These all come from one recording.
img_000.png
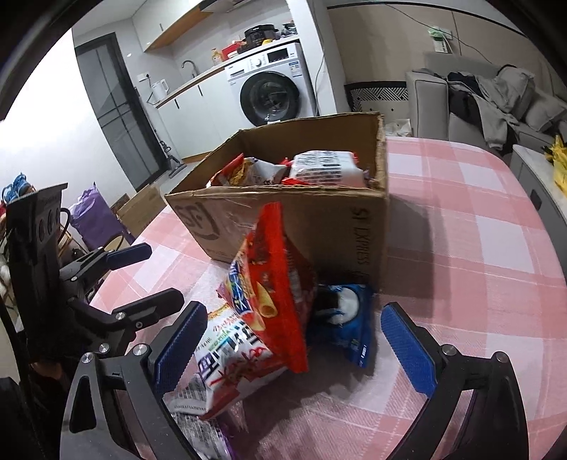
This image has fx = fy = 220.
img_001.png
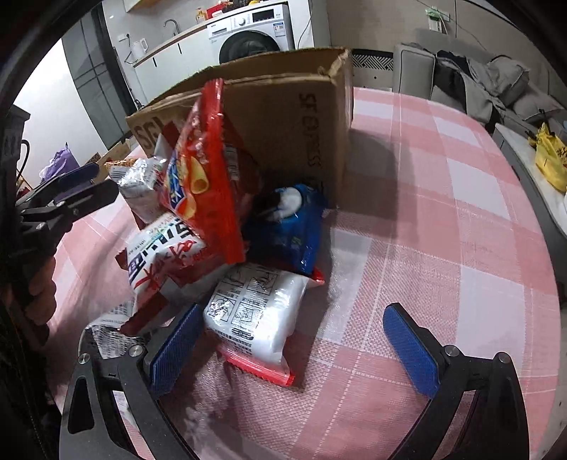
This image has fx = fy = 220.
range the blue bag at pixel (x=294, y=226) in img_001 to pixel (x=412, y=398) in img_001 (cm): 13.6
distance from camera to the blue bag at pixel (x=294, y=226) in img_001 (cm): 13.7
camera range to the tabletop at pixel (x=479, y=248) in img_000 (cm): 18.8
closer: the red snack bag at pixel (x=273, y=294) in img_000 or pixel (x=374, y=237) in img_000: red snack bag at pixel (x=273, y=294) in img_000
